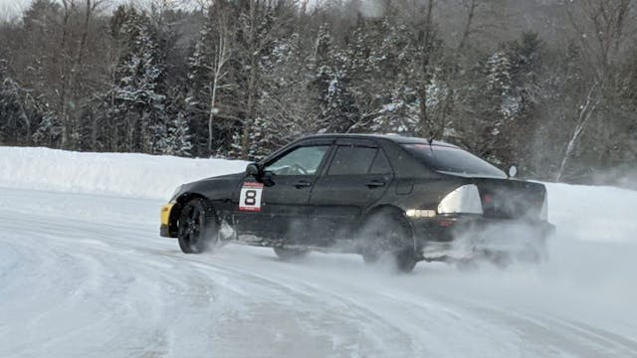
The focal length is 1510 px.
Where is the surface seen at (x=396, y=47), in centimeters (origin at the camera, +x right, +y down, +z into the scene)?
(412, -695, 7975)

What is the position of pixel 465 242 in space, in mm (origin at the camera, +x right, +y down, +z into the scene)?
(1377, 593, 14187)

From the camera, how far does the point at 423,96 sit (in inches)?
2731

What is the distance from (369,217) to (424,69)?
185ft

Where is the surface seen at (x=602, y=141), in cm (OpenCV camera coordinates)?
(1383, -182, 7362)

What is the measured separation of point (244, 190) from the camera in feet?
57.8

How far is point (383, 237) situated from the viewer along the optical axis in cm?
1502

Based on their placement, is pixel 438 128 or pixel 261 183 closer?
pixel 261 183

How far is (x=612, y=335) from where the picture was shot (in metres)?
10.1

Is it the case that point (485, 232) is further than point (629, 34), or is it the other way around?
point (629, 34)

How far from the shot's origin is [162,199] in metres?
37.6

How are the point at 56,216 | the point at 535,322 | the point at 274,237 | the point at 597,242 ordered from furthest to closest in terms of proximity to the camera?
the point at 56,216 → the point at 597,242 → the point at 274,237 → the point at 535,322

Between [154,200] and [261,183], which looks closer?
[261,183]

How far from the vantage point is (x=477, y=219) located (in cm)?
1424

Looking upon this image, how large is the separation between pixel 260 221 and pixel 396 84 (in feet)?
198

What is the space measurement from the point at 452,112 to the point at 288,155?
55178 millimetres

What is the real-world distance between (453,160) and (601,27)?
60439mm

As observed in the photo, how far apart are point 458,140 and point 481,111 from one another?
4.81 meters

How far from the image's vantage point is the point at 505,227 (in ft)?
48.2

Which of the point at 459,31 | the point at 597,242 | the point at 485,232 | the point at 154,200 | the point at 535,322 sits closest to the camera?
the point at 535,322

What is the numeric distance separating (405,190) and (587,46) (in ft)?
205

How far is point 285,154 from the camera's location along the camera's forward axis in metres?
17.6

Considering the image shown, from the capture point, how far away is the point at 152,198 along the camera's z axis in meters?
38.4
